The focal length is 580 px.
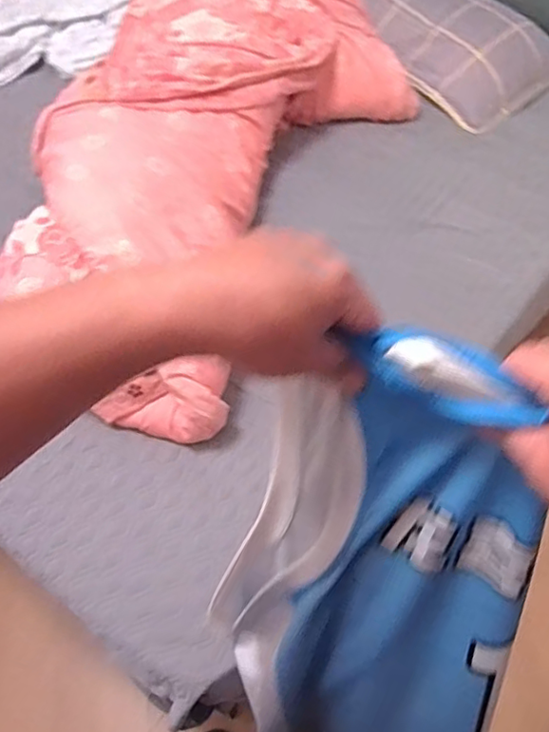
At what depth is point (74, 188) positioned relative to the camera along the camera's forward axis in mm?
1159

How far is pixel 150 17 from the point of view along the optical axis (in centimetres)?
164.1

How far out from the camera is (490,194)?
59.77 inches

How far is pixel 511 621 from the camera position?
15.33 inches

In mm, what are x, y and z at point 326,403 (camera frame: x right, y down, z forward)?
(36, 27, 396)

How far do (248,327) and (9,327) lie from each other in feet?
0.356

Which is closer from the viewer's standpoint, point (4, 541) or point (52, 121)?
point (4, 541)

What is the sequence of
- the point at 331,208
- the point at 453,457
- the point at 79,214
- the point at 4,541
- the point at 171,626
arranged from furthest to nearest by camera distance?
the point at 331,208 > the point at 79,214 > the point at 4,541 > the point at 171,626 > the point at 453,457

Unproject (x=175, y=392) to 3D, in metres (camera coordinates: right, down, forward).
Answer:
(-0.165, 0.052, 1.018)

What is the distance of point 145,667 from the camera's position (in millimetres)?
882

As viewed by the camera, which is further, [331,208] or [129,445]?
[331,208]

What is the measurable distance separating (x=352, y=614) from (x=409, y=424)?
0.669 ft

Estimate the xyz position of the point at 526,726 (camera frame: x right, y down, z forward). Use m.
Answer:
(0.589, 0.844, 1.200)

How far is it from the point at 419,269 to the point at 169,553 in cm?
86.5

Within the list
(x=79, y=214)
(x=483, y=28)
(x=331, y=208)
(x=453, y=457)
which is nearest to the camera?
(x=453, y=457)

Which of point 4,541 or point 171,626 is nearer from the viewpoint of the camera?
point 171,626

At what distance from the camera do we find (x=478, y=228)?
143.8cm

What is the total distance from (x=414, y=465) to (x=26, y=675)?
1.423 m

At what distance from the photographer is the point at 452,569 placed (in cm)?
39.8

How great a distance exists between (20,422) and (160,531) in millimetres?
747

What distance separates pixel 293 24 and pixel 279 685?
1.586m

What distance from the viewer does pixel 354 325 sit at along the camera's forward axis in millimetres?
341

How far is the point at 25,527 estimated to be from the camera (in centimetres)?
102.6
